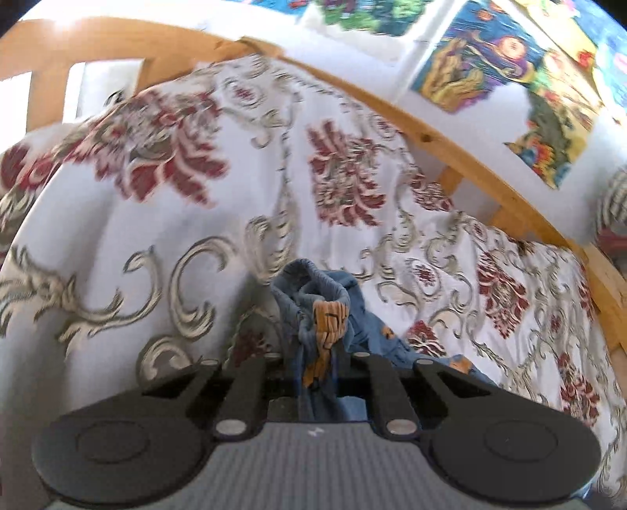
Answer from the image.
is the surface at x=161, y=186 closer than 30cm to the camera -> yep
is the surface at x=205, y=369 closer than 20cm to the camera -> yep
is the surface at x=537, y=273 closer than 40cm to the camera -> nope
